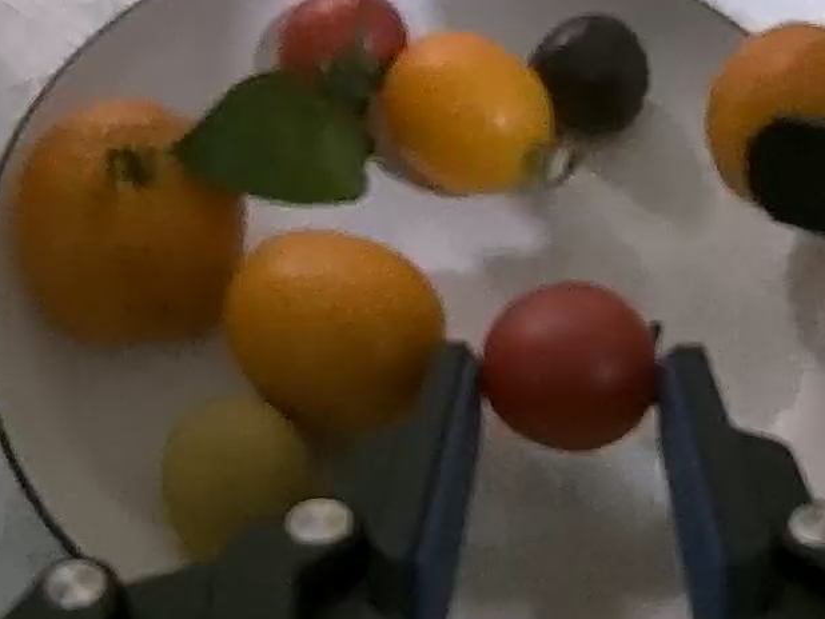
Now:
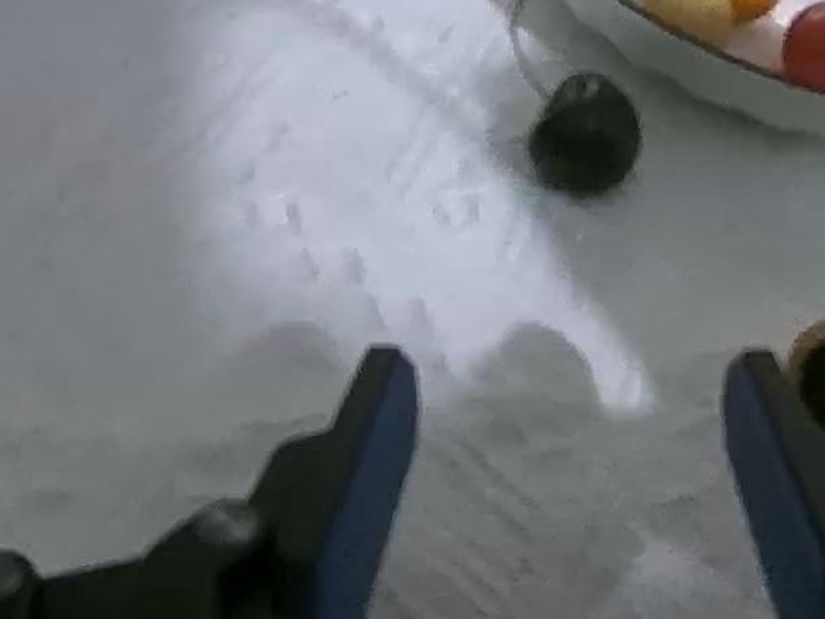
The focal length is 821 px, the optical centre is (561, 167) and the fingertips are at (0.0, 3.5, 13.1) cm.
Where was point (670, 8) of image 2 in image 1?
[176, 489]
